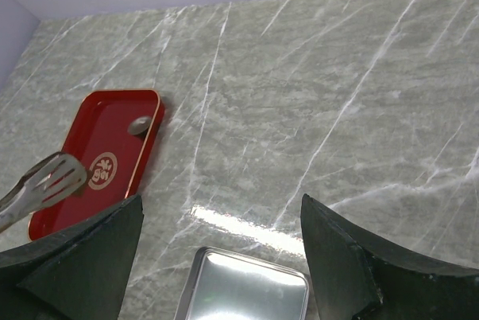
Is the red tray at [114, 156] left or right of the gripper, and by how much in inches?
6.2 inches to the left

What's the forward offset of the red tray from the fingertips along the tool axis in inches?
8.1 inches

